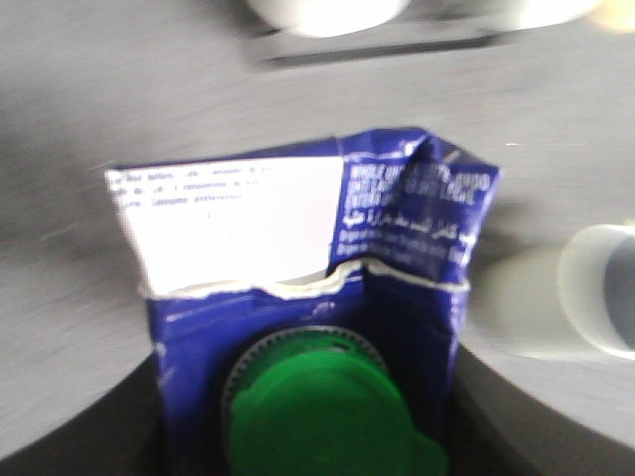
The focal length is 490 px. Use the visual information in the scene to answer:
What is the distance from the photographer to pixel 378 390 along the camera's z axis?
0.245ft

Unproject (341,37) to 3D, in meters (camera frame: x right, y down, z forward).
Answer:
(0.021, -0.157, 0.429)

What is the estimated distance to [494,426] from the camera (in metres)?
0.07

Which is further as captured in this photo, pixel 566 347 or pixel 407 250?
pixel 566 347

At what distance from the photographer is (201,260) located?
0.230ft

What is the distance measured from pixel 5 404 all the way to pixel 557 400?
0.39m

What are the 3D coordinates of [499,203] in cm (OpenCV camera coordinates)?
(15.9, -1.1, 42.9)

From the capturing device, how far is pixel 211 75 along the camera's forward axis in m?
0.39

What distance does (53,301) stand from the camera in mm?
312

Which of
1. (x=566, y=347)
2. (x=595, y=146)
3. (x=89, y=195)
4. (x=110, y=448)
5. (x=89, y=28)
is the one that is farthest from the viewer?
(x=595, y=146)

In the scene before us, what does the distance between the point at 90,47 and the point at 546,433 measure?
39.6cm

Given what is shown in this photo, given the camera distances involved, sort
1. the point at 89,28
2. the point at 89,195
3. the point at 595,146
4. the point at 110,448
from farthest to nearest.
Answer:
1. the point at 595,146
2. the point at 89,28
3. the point at 89,195
4. the point at 110,448

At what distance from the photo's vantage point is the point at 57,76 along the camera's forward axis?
35.5cm

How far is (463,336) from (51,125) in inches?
13.39

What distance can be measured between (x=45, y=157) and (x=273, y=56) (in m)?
0.19

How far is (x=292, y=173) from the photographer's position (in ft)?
0.23

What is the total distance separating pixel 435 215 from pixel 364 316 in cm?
2.4

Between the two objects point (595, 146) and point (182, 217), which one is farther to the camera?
point (595, 146)

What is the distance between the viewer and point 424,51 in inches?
17.80

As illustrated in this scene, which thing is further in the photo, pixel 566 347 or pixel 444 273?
pixel 566 347

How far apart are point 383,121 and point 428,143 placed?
1.172 ft

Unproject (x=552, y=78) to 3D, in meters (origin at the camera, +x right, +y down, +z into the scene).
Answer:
(0.231, -0.136, 0.485)

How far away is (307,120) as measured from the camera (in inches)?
15.92
